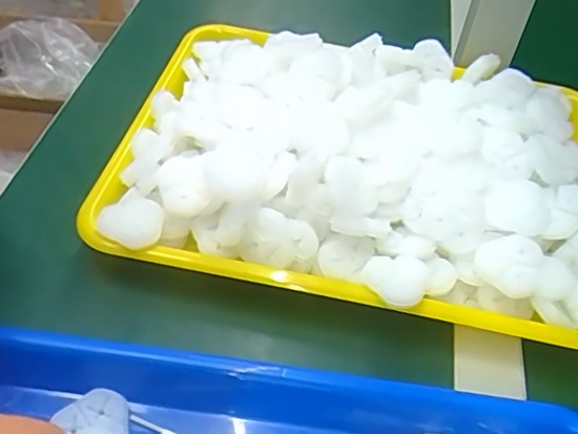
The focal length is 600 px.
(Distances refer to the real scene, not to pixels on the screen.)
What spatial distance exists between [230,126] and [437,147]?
0.132 metres

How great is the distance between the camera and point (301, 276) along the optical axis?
0.340m

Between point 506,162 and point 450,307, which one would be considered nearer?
point 450,307

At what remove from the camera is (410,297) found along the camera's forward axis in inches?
12.96

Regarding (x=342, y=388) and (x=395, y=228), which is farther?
(x=395, y=228)

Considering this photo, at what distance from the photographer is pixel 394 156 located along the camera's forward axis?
370 mm

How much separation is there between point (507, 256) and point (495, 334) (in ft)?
0.153

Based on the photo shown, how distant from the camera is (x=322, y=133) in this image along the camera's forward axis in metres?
0.374

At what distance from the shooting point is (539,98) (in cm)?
42.2

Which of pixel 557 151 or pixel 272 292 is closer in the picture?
pixel 272 292

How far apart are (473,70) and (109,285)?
1.005 ft

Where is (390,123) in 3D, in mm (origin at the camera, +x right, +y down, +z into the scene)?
(65, -60, 385)

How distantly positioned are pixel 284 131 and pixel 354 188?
59 mm

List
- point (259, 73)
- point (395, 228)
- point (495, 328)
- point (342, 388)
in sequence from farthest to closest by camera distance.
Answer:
point (259, 73) → point (395, 228) → point (495, 328) → point (342, 388)

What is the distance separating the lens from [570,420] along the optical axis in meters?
0.287

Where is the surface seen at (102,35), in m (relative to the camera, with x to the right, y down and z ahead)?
(-0.278, -0.271, 0.904)

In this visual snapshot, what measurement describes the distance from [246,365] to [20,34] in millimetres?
687

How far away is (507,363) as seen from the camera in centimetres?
34.5

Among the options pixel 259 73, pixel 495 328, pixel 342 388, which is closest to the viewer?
pixel 342 388

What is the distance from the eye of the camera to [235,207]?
355 mm

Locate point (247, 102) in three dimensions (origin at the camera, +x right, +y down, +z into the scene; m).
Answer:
(-0.027, -0.075, 0.396)

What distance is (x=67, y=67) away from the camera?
81.1 cm

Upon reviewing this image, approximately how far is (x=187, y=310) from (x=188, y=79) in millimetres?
183
